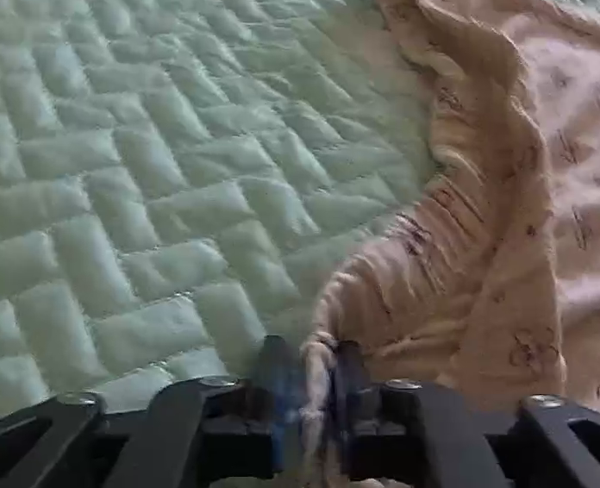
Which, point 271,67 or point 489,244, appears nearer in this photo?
point 489,244

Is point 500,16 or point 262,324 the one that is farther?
point 500,16

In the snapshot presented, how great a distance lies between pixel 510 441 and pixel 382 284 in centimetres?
8.3

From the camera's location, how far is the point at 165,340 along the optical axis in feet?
0.51

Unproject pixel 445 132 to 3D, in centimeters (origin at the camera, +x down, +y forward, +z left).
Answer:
(-4.0, 22.9, -5.3)

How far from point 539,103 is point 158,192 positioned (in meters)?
0.17

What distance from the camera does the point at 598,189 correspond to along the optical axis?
0.23 metres

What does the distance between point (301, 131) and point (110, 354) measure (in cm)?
10.3

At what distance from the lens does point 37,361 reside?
0.467ft

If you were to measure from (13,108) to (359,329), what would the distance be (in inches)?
4.89

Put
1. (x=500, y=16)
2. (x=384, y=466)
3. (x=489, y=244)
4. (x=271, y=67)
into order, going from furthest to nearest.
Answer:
(x=500, y=16) → (x=271, y=67) → (x=489, y=244) → (x=384, y=466)

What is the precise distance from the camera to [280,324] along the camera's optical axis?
0.17 metres

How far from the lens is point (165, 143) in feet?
0.64

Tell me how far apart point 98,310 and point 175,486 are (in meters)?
0.09

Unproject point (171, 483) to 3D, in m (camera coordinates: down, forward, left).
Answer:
(0.029, 0.073, 0.015)

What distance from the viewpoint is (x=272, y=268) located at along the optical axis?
0.18m

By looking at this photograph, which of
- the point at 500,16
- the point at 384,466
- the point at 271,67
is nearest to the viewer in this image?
the point at 384,466

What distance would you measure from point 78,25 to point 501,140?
0.16 meters

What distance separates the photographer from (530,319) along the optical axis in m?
0.17

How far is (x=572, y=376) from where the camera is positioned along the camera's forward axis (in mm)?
174

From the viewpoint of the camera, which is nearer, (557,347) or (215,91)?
(557,347)

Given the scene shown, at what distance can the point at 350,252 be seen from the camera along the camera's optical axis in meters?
0.19

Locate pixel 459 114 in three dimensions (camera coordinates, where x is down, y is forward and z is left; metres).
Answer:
(-0.049, 0.235, -0.060)
